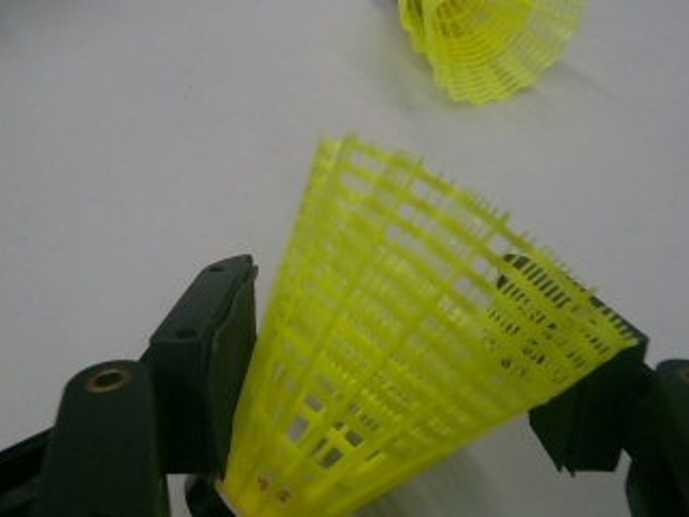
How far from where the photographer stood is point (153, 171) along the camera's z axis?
0.568ft

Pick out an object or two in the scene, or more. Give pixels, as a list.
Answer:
- held shuttlecock (420, 356)

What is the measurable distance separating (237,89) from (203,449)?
16.6 cm

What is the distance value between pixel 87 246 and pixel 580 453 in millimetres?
152

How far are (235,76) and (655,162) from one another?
0.172 metres

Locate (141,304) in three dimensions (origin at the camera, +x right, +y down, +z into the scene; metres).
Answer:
(-0.063, 0.014, 0.143)

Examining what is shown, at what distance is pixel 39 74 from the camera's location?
8.08 inches

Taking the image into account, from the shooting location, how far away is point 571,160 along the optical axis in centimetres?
17.7

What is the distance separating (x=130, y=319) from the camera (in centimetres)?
14.0

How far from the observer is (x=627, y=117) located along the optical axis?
0.190m

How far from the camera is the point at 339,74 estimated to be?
205 millimetres

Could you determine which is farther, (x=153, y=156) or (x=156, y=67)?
(x=156, y=67)

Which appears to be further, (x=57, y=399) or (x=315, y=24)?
(x=315, y=24)

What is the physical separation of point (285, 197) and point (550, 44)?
13.2 centimetres

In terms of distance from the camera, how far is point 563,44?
196mm

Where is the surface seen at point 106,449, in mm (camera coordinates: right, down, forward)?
(-26, 21, 51)

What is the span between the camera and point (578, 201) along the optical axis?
0.166 metres

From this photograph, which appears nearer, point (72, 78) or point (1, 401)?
point (1, 401)
